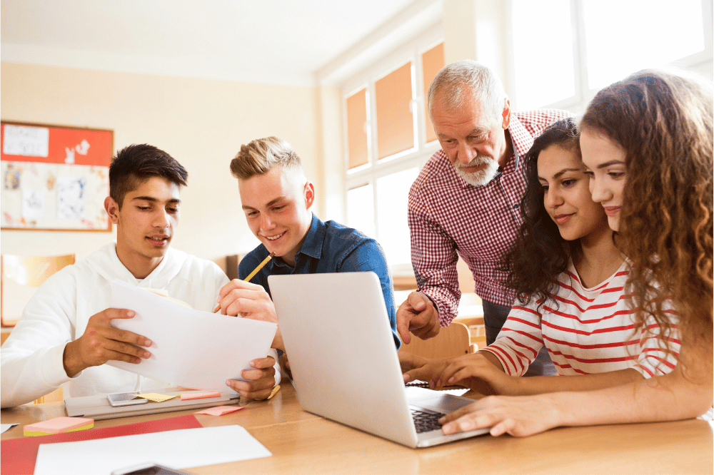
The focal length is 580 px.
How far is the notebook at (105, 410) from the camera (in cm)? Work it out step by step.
Endpoints: (66, 410), (238, 394)
Real size ≈ 33.5 cm
Size in pixels = √((238 - 66)² + (410 - 394)²) = 173 px
Depth = focal length × real size / size in pixels = 580 × 33.5 / 173 = 112.3 cm
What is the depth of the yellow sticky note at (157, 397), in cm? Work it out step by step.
Endpoints: (135, 394), (179, 397)
Real size ≈ 9.2 cm
Size in pixels = √((179 - 135)² + (397 - 394)²) = 44 px
Depth = focal length × real size / size in pixels = 580 × 9.2 / 44 = 121.3 cm
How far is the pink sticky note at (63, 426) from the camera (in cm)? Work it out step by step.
Endpoints: (23, 430), (94, 420)
Real size ≈ 12.2 cm
Size in pixels = √((94 - 23)² + (430 - 420)²) = 72 px
Depth = focal length × real size / size in pixels = 580 × 12.2 / 72 = 98.3 cm
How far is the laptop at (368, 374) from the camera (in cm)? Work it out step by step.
Endpoints: (269, 277), (487, 431)
Real size ≈ 40.0 cm
Size in pixels = √((487 - 269)² + (431 - 277)²) = 267 px
Depth = focal length × real size / size in pixels = 580 × 40.0 / 267 = 86.9 cm
